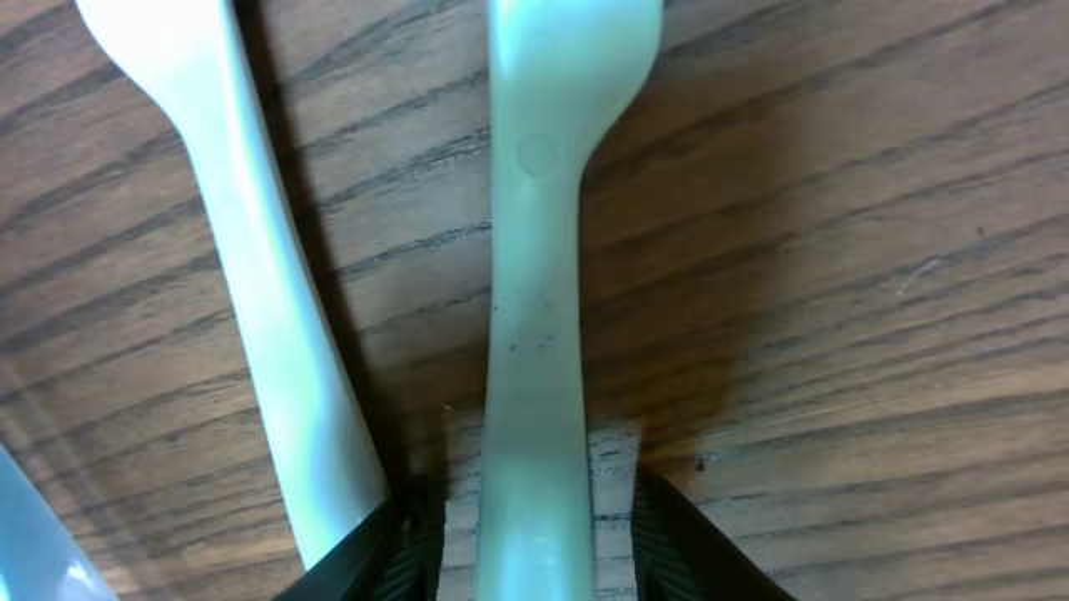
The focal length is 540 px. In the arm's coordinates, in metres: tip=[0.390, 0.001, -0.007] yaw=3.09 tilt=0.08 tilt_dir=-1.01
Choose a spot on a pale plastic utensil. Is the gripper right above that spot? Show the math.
Pale plastic utensil: at (169, 39)
Spot straight below the gripper: (528, 497)
Error right in the picture ≈ -0.050 m
Error up in the picture ≈ 0.074 m
Picture right, in the arm's axes = (cos(yaw), sin(yaw)) = (cos(3.09), sin(3.09)) = (-0.999, 0.052)
Picture up, in the arm's axes = (-sin(yaw), cos(yaw)) = (-0.052, -0.999)
Move = error right × picture right + error up × picture up = -0.050 × (-0.999, 0.052) + 0.074 × (-0.052, -0.999) = (0.046, -0.077) m
New position = tip + move = (0.390, 0.001) + (0.046, -0.077) = (0.436, -0.076) m
Distance to move = √(0.046² + (-0.077)²) = 0.090 m
Lined up (within 0.02 m)? 0.090 ≥ 0.02, so no
